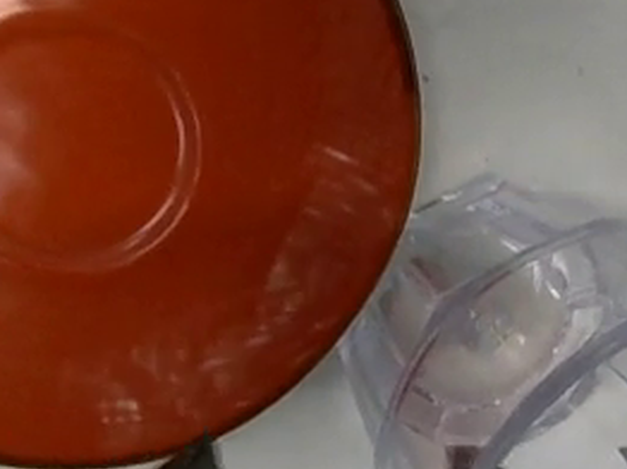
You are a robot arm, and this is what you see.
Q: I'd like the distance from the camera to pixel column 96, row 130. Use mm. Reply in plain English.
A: From the lens, pixel column 96, row 130 is about 168 millimeters away.
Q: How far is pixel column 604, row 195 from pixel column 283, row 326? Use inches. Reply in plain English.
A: The Euclidean distance from pixel column 604, row 195 to pixel column 283, row 326 measures 3.1 inches.
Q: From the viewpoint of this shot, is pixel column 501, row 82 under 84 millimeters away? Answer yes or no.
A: no
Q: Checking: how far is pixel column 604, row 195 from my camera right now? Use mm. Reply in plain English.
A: The range from the camera to pixel column 604, row 195 is 205 millimeters.
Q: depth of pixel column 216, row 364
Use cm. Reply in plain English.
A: The camera is separated from pixel column 216, row 364 by 17.9 centimeters.
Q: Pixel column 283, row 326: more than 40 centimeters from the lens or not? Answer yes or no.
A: no
